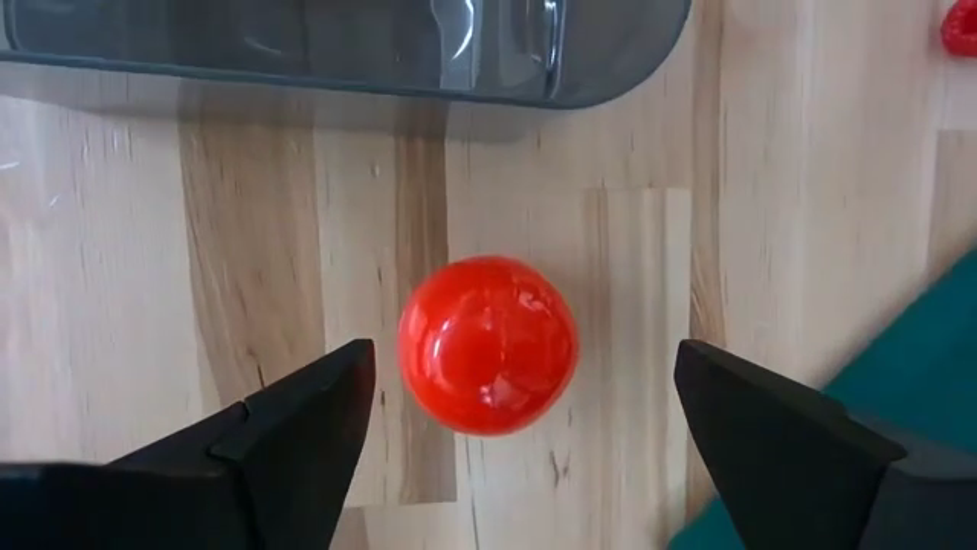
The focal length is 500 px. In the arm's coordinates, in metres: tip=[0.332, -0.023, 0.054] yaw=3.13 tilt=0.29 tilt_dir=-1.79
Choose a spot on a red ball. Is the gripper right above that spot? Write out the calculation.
Red ball: at (487, 344)
Where the gripper would land: (522, 340)
Offset right in the picture ~ -0.010 m
Offset up in the picture ~ 0.000 m
Picture right, in the arm's axes = (cos(yaw), sin(yaw)) = (cos(3.13), sin(3.13)) = (-1.000, 0.012)
Picture up, in the arm's axes = (-sin(yaw), cos(yaw)) = (-0.012, -1.000)
Move = offset right * picture right + offset up * picture up = -0.010 * (-1.000, 0.012) + 0.000 * (-0.012, -1.000) = (0.010, 0.000) m
Target = tip + move = (0.332, -0.023) + (0.010, 0.000) = (0.342, -0.023) m
Length of the move = sqrt(0.010**2 + 0.000**2) = 0.010 m
Lined up (within 0.02 m)? 0.010 < 0.02, so yes
